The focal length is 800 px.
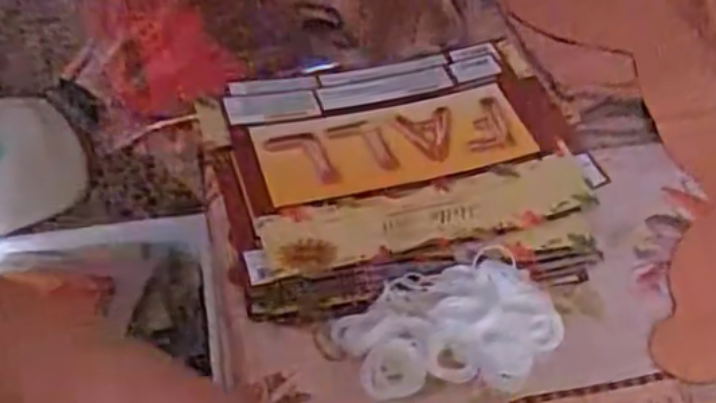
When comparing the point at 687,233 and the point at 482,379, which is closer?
the point at 482,379

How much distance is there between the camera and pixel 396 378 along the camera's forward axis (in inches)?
16.05

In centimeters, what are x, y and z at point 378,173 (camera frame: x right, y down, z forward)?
(1.4, -1.6, 48.6)

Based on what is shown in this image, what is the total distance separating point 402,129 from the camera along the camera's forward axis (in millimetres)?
515

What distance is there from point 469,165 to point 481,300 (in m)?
0.105

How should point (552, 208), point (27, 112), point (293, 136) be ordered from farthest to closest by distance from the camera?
1. point (27, 112)
2. point (293, 136)
3. point (552, 208)

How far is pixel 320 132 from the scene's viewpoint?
0.510 metres

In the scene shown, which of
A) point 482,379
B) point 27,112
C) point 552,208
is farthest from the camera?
point 27,112

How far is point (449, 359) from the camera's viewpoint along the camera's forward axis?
1.345ft

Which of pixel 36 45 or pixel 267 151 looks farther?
pixel 36 45

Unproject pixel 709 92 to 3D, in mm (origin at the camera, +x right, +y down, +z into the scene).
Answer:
(258, -81, 554)

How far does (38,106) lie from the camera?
1515 mm

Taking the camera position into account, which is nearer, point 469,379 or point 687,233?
point 469,379

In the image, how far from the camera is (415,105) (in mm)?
529

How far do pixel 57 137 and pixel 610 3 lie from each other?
3.760 feet

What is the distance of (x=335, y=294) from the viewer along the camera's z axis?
439 millimetres

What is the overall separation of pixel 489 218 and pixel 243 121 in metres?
0.169

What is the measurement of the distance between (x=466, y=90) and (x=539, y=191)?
0.329 ft

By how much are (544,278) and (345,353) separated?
120 mm

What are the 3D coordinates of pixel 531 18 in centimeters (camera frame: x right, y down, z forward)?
(14.9, -15.6, 67.0)

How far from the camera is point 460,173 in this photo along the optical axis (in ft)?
1.592

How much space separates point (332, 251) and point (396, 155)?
87 mm

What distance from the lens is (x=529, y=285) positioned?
0.431 m
